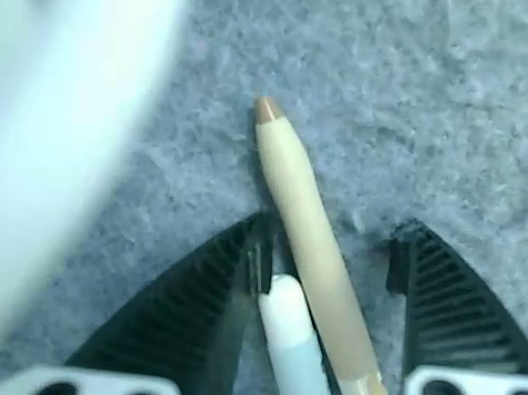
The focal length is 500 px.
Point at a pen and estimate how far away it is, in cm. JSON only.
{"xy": [292, 336], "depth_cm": 11.8}
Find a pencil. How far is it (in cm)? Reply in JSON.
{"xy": [300, 187], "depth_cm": 11.5}
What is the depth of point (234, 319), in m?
0.100
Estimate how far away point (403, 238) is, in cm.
11.7
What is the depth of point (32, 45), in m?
0.119
